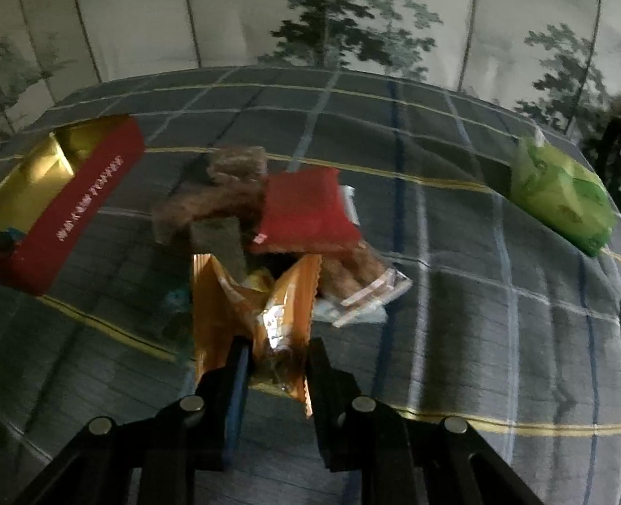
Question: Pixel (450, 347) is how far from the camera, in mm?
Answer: 180 millimeters.

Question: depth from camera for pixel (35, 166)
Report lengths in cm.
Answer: 28.9 centimeters.

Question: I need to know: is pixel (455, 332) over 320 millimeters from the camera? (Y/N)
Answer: N.

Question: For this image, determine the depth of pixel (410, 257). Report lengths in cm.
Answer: 22.8 centimeters.

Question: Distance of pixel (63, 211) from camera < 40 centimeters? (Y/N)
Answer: Y.

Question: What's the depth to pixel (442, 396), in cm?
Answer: 16.0 centimeters.

